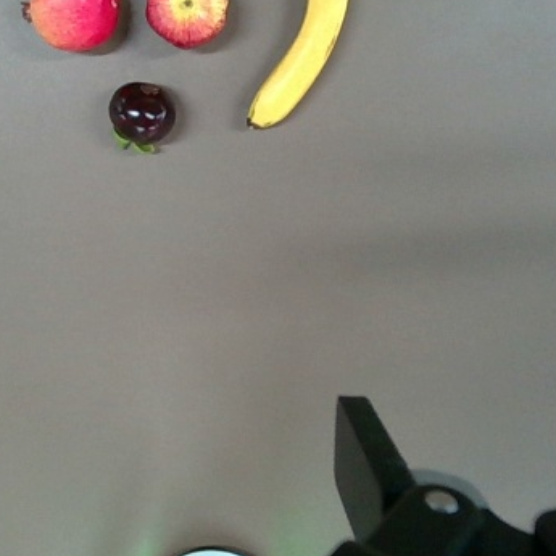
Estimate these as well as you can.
> Rotate the picture 90 degrees clockwise: which edge, bottom or top, is the mottled red-and-yellow apple now closer to?
Top.
> If the robot shifts sideways to the camera's left, does it go away from or toward the small dark purple fruit at (x=142, y=113)?
Toward.
> A list of the two items meant to run from right to left was accidentally written left to right. Which item heads that mistaken list, the plain red round fruit at (x=74, y=10) or the yellow banana?
The plain red round fruit.
> Is the yellow banana's center x pixel coordinate greater than the small dark purple fruit at (x=142, y=113)'s?
Yes.
> Sorting the plain red round fruit at (x=74, y=10) and the mottled red-and-yellow apple by pixel x in descending order, which comes first, the mottled red-and-yellow apple or the plain red round fruit at (x=74, y=10)?
The mottled red-and-yellow apple.
